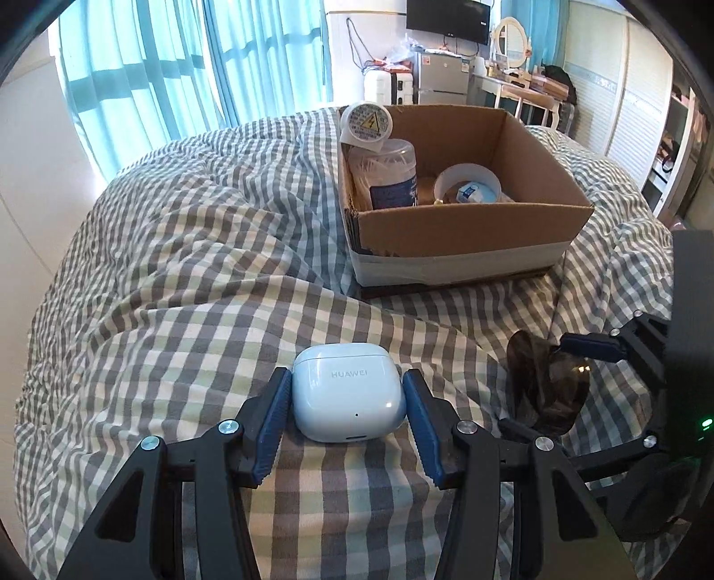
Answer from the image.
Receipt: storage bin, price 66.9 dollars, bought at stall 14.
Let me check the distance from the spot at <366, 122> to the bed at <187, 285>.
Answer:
178 mm
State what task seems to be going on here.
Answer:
A gripper seems to be picking up or placing a small item on a bed.
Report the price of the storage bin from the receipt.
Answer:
The storage bin cost 66.9 dollars.
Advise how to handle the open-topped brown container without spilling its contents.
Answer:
Keep it level and support it from underneath or by both sides.
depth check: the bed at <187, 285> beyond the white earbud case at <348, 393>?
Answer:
yep
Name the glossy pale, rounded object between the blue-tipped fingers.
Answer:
A Huawei earbud case
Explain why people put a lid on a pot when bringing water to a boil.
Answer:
The lid traps heat, so the water boils sooner and uses less energy.
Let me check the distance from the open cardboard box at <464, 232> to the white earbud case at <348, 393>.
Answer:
138 mm
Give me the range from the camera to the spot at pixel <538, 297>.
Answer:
225 mm
